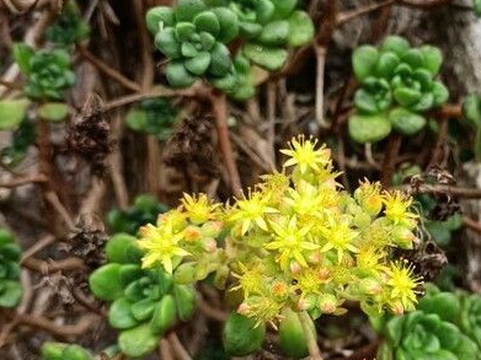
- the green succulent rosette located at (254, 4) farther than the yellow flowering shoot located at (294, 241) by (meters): 0.076
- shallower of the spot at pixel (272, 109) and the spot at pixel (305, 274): spot at pixel (305, 274)
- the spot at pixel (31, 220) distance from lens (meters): 0.437
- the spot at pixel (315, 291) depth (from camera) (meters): 0.274
